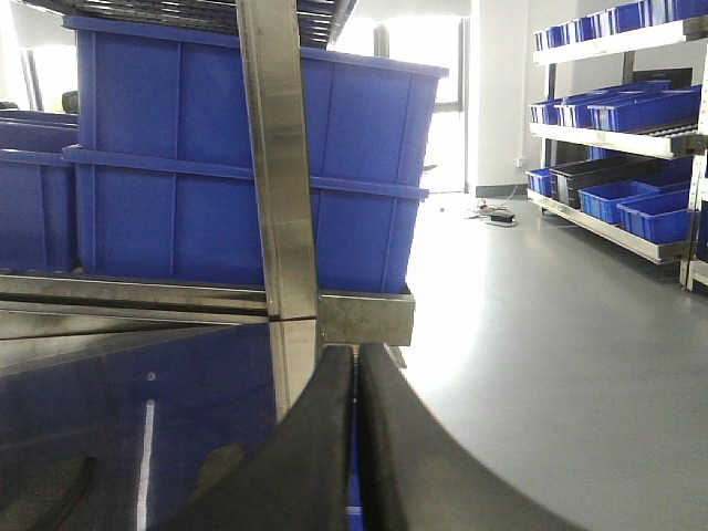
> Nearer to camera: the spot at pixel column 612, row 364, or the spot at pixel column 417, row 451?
It looks like the spot at pixel column 417, row 451 is nearer.
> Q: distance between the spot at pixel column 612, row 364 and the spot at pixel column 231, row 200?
2163 mm or so.
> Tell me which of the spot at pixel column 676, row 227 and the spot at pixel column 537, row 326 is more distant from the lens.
Farther: the spot at pixel column 676, row 227
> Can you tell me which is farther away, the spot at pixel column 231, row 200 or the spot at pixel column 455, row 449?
The spot at pixel column 231, row 200, I'd say.
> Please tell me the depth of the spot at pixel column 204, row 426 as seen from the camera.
452 mm, roughly.
